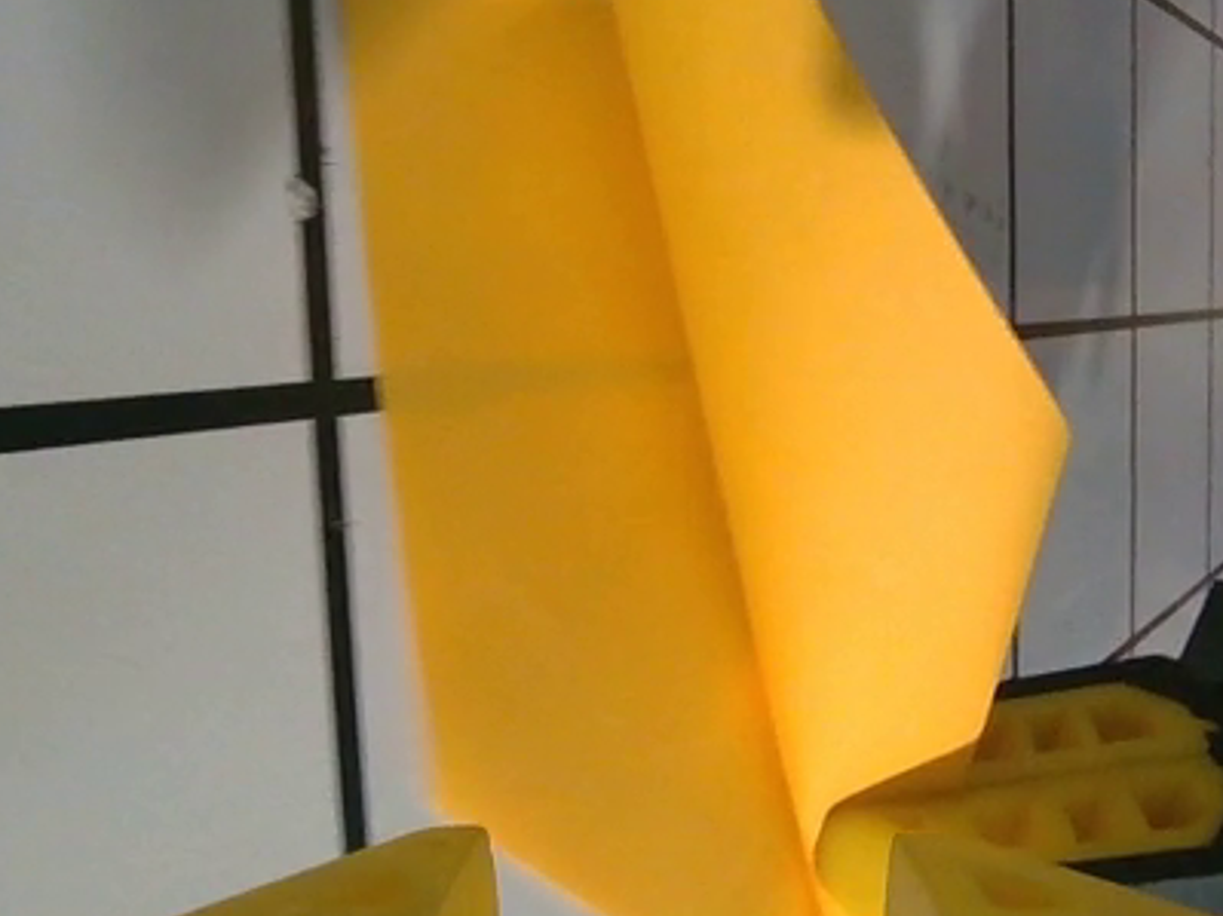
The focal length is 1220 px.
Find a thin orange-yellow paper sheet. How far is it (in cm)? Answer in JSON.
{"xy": [724, 433], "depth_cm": 17.0}
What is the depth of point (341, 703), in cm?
13.3
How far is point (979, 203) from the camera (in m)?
0.270
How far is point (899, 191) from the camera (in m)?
0.144
